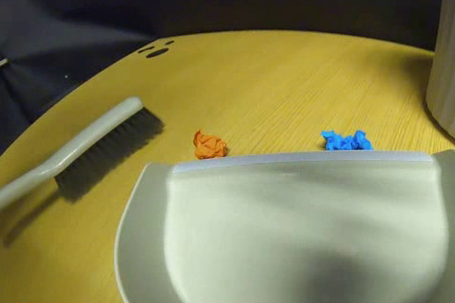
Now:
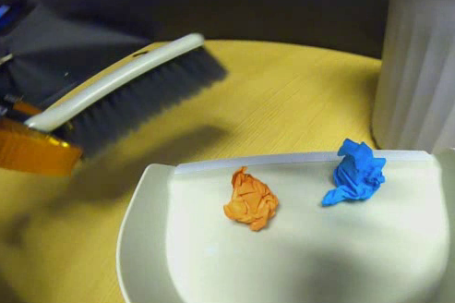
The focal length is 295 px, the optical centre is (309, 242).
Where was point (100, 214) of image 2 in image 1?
hidden
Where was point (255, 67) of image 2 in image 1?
[280, 57]
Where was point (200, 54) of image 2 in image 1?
moved
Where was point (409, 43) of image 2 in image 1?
out of view
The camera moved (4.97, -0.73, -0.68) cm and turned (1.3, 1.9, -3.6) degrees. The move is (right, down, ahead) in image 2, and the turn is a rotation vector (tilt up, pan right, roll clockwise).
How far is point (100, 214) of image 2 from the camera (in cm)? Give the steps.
In image 1: hidden, so can't triangulate
Depth ≈ 22.7 cm
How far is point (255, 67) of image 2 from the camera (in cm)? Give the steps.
In image 1: (280, 57)
Lens distortion: too large to triangulate
Depth ≈ 35.8 cm
